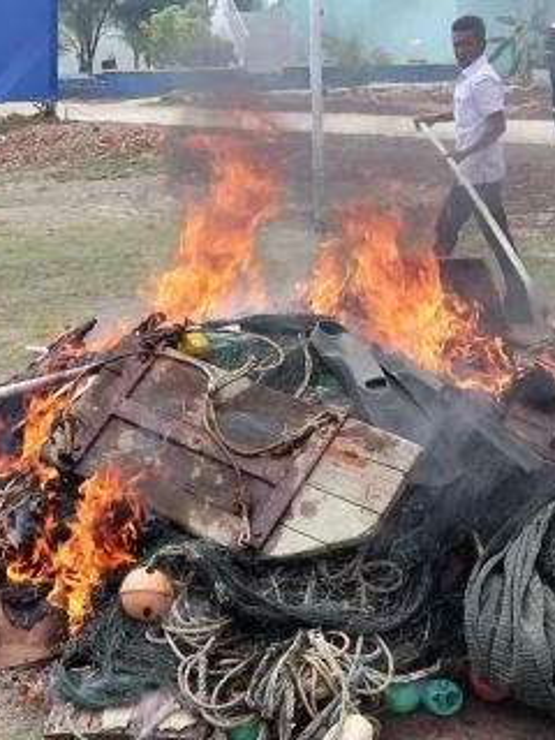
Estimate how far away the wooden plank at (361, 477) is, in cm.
399.6
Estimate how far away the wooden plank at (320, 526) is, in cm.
391.6
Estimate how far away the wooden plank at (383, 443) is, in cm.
408.2
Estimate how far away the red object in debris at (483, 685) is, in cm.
377.0
